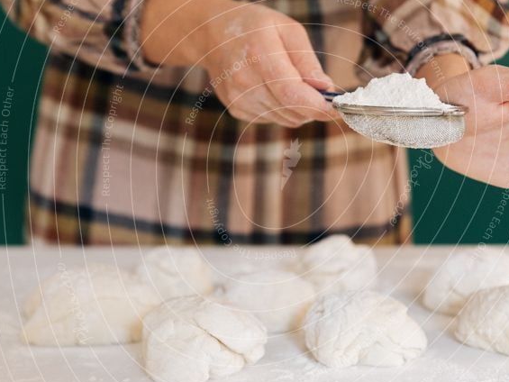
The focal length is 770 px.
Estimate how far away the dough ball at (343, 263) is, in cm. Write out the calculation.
Edge pixels: (300, 263), (377, 263)
Physical size ≈ 9.4 cm
Apparent size = 377 - 300 = 77 px
Distance from the camera = focal length × physical size / apparent size = 770 × 9.4 / 77 = 94.0 cm
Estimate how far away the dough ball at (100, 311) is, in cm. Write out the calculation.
Edge pixels: (23, 305), (160, 302)
Physical size ≈ 14.1 cm
Apparent size = √((160 - 23)² + (305 - 302)²) = 137 px
Distance from the camera = focal length × physical size / apparent size = 770 × 14.1 / 137 = 79.2 cm
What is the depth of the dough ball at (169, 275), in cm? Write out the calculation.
Edge pixels: (134, 272), (212, 272)
Physical size ≈ 9.2 cm
Apparent size = 212 - 134 = 78 px
Distance from the camera = focal length × physical size / apparent size = 770 × 9.2 / 78 = 90.8 cm
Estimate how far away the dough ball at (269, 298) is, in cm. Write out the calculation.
Edge pixels: (228, 279), (294, 327)
Physical size ≈ 8.9 cm
Apparent size = √((294 - 228)² + (327 - 279)²) = 82 px
Distance from the camera = focal length × physical size / apparent size = 770 × 8.9 / 82 = 83.6 cm
